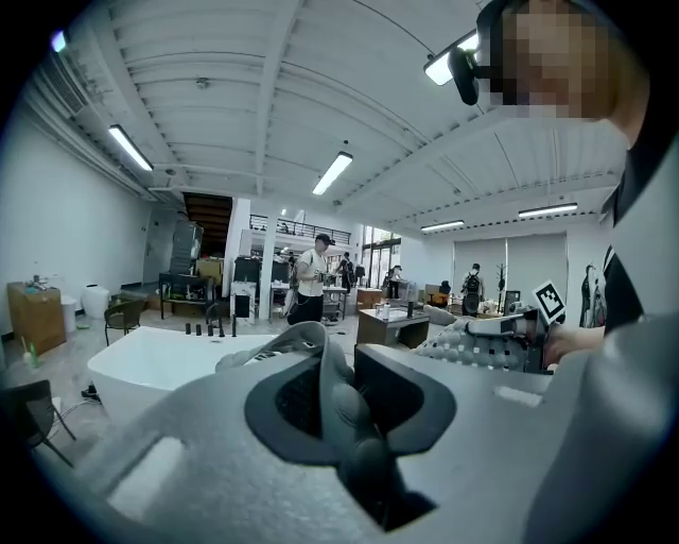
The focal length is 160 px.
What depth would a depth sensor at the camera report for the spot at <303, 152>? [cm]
204 cm
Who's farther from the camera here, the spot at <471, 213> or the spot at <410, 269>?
The spot at <410, 269>
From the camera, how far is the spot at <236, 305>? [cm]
259 cm
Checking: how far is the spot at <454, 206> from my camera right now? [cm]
306 cm
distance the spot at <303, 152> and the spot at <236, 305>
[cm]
283 cm
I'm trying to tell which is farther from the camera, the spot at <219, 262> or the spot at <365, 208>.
The spot at <365, 208>
